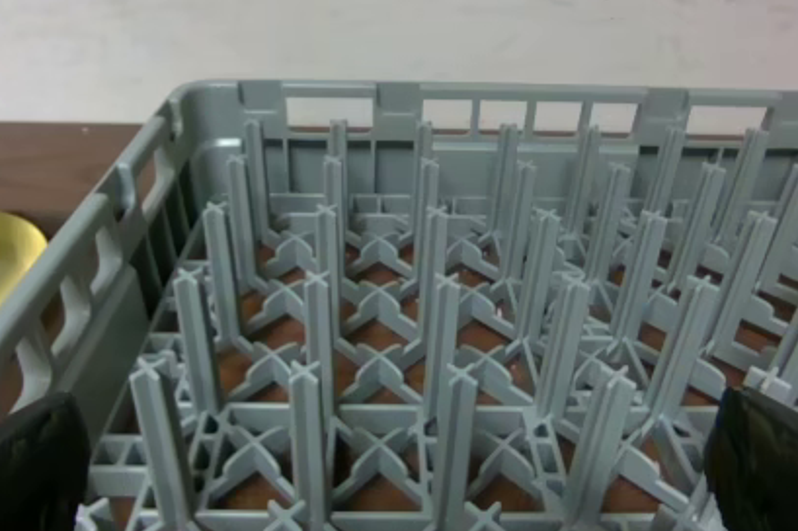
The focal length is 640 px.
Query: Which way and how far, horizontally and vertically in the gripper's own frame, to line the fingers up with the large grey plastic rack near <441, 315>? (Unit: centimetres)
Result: right by 2.2, then down by 7.9
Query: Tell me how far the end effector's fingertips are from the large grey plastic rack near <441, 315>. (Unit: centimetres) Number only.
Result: 17.4
